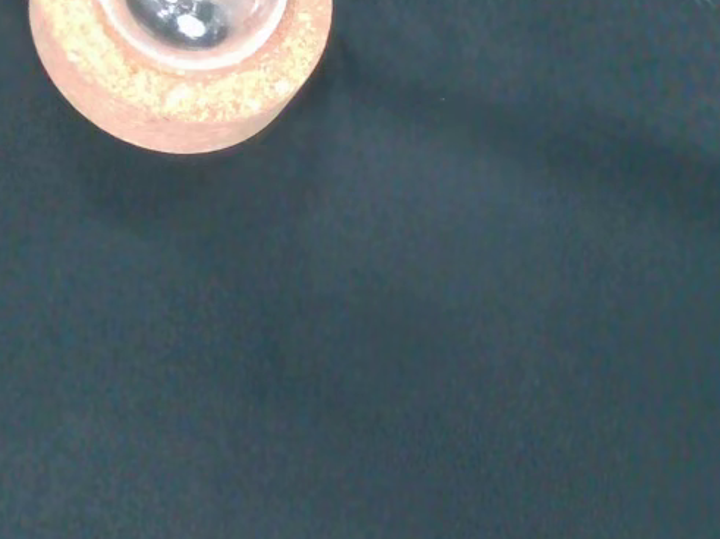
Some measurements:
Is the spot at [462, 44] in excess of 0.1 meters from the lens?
yes
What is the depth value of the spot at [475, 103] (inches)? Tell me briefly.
Relative to the camera, the spot at [475, 103] sits at a depth of 11.5 inches.
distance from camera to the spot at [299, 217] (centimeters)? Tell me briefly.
The camera is separated from the spot at [299, 217] by 26.4 centimeters.
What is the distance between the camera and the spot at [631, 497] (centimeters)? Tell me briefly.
The camera sees the spot at [631, 497] at a depth of 28.7 centimeters.
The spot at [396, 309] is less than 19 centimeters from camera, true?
no
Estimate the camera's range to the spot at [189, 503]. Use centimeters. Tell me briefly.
The distance between the lens and the spot at [189, 503] is 23.9 centimeters.
